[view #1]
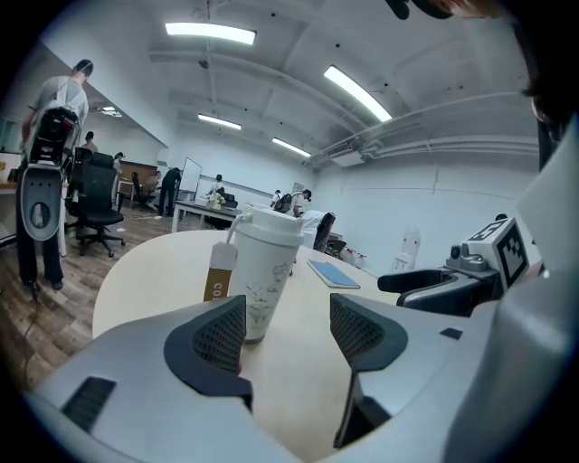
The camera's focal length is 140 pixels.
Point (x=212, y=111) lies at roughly 3.0 metres from the camera.
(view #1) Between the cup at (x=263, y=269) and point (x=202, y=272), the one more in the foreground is the cup at (x=263, y=269).
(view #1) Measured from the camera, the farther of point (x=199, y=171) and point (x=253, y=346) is point (x=199, y=171).
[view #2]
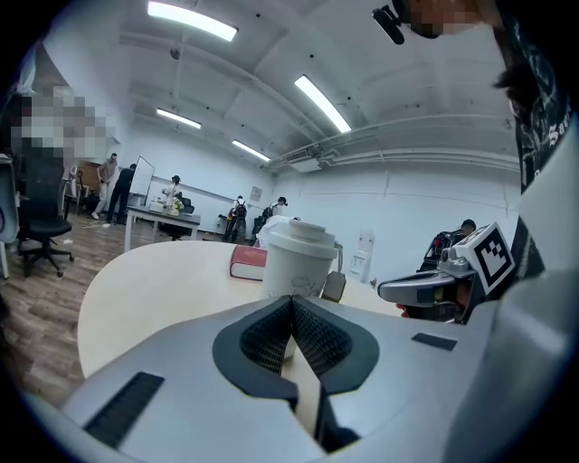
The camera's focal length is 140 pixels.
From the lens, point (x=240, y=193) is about 5.1 metres away.
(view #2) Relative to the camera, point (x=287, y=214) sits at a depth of 4.9 metres.
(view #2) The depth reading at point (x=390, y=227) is 2.4 metres.
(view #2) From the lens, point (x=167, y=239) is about 2.2 metres away.
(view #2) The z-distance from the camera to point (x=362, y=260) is 2.5 metres.
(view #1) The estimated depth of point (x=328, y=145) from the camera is 4.1 metres.
